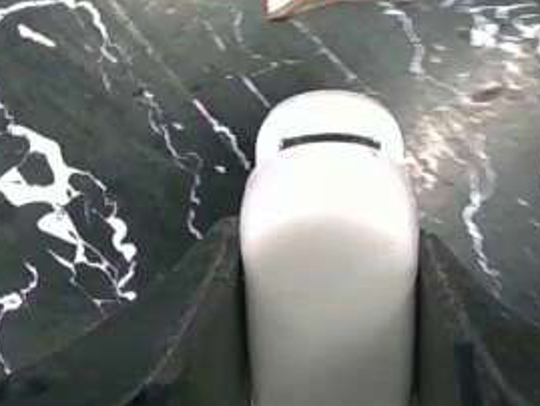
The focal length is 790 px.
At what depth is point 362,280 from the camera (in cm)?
12.1

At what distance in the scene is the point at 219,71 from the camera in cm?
22.3

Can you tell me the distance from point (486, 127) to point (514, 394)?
0.537 feet

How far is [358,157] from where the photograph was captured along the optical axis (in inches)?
4.92

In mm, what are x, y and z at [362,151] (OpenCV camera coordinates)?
(15, -8, 126)

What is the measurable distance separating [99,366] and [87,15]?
0.156 meters

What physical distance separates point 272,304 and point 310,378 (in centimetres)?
1.5

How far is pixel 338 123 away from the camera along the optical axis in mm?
153

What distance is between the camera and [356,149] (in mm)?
127

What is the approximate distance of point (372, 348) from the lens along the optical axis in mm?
125

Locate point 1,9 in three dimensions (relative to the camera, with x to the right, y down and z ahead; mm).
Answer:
(-74, -54, 220)

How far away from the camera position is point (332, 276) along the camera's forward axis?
0.121m

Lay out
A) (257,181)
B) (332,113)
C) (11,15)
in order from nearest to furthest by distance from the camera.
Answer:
1. (257,181)
2. (332,113)
3. (11,15)

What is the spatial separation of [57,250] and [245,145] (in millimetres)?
63

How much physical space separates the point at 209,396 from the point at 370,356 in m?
0.034

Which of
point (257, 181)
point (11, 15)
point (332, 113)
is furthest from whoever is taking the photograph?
point (11, 15)

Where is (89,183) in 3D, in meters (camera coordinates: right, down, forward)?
(-0.051, -0.006, 0.232)

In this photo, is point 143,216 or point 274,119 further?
point 143,216

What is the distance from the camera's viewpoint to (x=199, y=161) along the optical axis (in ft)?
0.753

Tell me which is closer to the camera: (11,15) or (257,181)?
(257,181)

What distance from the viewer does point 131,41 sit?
22.2 centimetres

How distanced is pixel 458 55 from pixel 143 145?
0.308ft

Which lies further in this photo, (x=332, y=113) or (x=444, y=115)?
(x=444, y=115)
